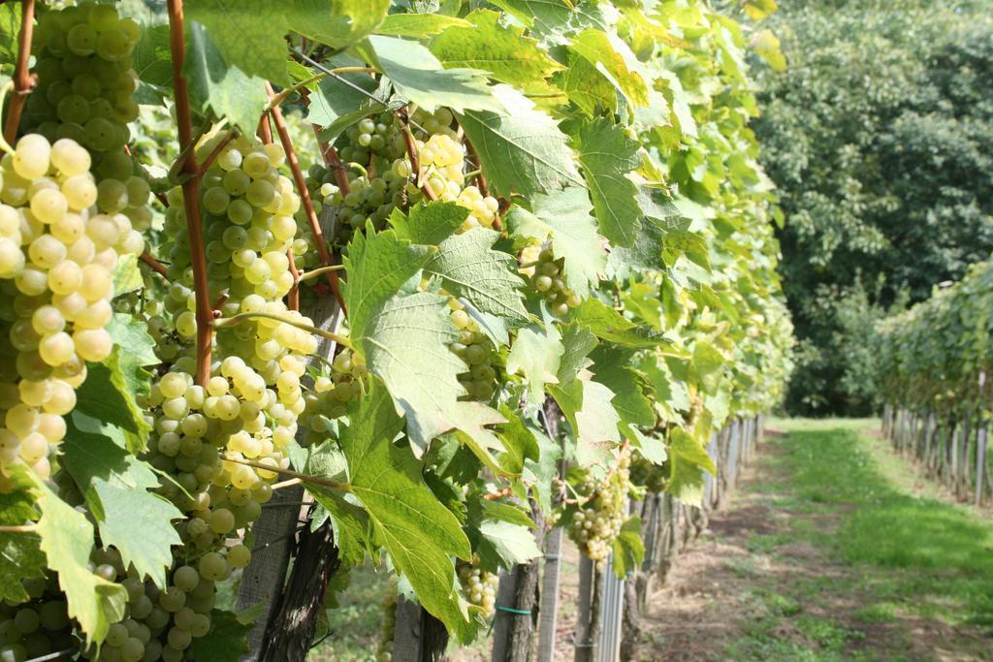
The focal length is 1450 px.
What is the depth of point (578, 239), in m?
0.963
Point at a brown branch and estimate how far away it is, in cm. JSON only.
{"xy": [304, 199], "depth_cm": 87.4}
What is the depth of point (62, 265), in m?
0.686
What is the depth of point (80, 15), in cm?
71.6
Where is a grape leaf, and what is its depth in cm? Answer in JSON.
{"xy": [405, 507], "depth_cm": 81.3}
